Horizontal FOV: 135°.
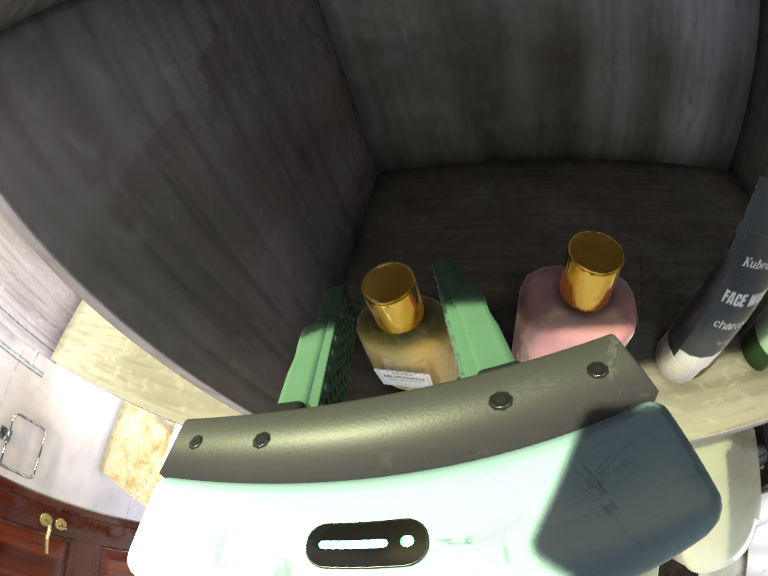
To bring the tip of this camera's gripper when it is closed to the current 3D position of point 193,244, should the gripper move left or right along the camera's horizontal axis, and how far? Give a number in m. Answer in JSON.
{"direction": "left", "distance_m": 0.086}

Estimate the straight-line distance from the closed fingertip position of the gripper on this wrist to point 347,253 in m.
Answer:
0.136

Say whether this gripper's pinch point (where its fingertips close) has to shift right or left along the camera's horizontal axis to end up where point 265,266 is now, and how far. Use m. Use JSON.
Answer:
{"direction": "left", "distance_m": 0.070}

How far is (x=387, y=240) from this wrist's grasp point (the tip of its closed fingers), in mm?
140

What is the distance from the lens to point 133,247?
3.67 inches

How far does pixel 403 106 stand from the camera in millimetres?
296

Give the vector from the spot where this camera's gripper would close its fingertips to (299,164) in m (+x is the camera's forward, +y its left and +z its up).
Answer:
(0.052, 0.061, 0.085)

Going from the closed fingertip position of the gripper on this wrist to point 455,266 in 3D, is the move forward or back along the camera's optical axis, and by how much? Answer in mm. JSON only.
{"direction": "back", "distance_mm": 18}

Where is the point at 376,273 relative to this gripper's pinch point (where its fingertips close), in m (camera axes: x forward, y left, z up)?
(-0.008, 0.008, 0.008)

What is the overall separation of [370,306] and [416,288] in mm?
21

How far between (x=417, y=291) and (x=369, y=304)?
2.2cm

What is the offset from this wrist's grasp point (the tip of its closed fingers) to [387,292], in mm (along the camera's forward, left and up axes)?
(-16, 3, 0)

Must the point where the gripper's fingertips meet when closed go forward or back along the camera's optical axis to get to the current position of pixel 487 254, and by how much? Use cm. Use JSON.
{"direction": "forward", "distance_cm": 9.3}

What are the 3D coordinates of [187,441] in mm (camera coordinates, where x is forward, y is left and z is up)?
(66, 50, -39)

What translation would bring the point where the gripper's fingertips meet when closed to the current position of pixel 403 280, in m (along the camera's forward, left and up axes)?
(-0.014, -0.004, 0.005)

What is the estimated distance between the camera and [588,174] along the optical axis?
27.6cm

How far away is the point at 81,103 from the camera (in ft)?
0.206

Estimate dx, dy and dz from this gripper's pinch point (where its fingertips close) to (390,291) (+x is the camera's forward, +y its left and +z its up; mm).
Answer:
(-16, 2, 0)

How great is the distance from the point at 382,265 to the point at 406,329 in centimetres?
3.1

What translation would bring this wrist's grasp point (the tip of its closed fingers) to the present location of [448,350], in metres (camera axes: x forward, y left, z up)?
(0.006, -0.028, -0.030)
